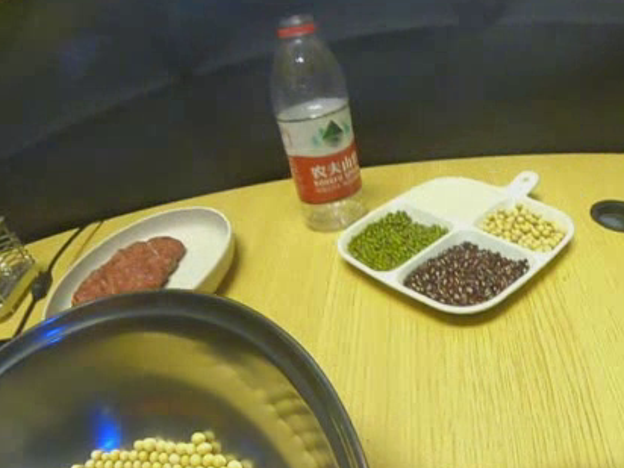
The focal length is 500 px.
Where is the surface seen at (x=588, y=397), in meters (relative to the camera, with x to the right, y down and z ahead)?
(0.153, 0.098, 0.223)

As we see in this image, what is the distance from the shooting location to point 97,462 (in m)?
0.219

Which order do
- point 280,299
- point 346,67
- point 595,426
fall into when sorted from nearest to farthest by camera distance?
1. point 595,426
2. point 280,299
3. point 346,67

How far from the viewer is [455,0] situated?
1.463ft

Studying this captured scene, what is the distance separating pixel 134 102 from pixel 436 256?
45.2 centimetres

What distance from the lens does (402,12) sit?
46.7cm

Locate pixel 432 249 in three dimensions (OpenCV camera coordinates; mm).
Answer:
(91, 12, 365)

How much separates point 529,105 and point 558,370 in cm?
36.6

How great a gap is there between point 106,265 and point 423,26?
416 mm

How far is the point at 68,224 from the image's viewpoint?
69.3 cm

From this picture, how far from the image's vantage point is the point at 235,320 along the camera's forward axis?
18.9cm

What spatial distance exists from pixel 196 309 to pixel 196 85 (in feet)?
1.456

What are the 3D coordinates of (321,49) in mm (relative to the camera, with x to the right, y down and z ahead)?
(-2, -177, 383)

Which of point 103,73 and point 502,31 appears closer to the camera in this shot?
point 502,31

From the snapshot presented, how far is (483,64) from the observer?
18.84 inches

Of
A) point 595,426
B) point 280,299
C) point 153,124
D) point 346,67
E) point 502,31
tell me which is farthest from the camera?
point 153,124

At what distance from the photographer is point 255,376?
18.7 cm

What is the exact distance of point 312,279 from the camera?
40.4 cm

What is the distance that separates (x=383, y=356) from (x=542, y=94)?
1.247 feet

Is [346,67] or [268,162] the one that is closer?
[346,67]

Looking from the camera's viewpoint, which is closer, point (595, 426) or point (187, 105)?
point (595, 426)

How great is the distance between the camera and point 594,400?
220 mm

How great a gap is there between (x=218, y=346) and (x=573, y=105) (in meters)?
0.476
